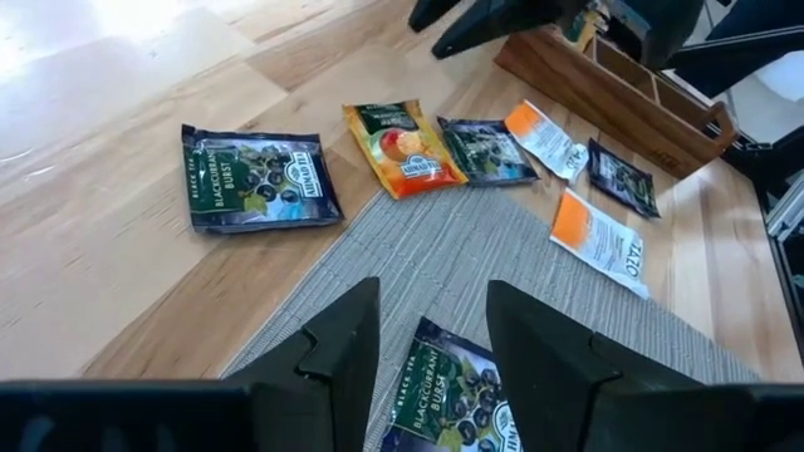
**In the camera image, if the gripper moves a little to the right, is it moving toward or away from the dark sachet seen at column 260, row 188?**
away from

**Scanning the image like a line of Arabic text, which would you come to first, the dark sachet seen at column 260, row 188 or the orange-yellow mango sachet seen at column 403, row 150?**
the orange-yellow mango sachet

